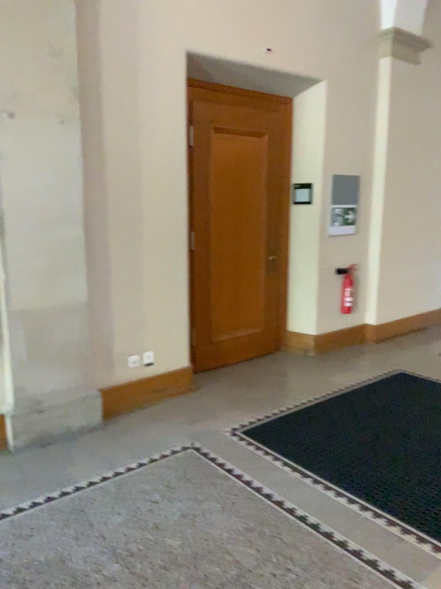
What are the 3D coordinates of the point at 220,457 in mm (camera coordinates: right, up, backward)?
(6, -1030, -2984)

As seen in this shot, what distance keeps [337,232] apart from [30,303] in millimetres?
3139

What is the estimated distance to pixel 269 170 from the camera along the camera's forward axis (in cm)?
469

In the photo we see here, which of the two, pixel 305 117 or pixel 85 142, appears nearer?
pixel 85 142

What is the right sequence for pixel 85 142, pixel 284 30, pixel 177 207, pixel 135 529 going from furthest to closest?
pixel 284 30
pixel 177 207
pixel 85 142
pixel 135 529

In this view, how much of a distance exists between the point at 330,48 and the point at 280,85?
2.00 feet

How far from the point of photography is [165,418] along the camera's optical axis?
351 cm

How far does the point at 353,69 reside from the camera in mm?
4762

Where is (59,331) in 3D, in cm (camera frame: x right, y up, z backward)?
(-104, -28, -320)

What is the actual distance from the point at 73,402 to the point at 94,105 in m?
1.97

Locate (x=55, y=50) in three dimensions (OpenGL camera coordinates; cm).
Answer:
(-99, 142, -295)

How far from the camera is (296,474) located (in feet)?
9.19

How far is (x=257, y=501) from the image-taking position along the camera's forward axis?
2555 mm

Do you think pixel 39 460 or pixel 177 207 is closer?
pixel 39 460

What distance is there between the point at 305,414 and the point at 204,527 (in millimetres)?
1440

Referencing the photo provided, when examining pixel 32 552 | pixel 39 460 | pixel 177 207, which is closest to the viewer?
pixel 32 552

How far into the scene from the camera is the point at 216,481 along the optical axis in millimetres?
2742

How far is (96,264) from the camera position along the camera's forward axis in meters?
3.41

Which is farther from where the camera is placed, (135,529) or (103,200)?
(103,200)

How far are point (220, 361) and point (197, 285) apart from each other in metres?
0.79

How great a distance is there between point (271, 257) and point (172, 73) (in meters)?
2.00

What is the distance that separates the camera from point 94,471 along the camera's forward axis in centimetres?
283

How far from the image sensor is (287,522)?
2396 mm
